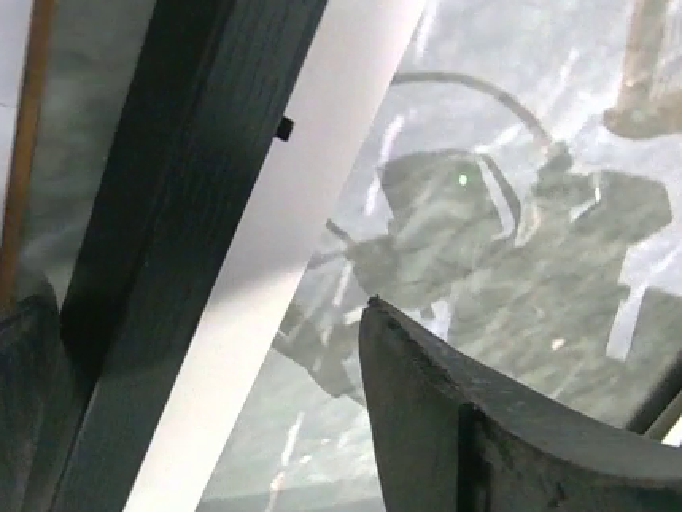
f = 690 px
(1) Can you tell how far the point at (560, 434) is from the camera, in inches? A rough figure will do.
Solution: 3 inches
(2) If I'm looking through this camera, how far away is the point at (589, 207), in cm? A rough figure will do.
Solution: 24 centimeters
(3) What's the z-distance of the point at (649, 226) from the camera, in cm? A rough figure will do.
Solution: 27 centimeters
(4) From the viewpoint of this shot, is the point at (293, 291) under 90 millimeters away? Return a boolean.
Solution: false
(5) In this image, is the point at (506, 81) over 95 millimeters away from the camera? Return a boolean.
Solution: true
